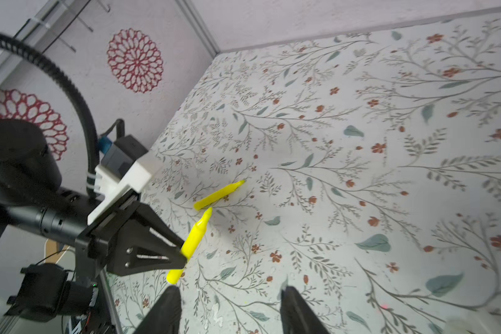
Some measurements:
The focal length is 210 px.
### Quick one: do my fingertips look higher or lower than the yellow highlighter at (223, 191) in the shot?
lower

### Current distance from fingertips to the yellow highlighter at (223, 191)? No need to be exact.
31 centimetres

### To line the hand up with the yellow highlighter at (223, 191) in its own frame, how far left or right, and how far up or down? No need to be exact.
2 centimetres to the left, then 11 centimetres down

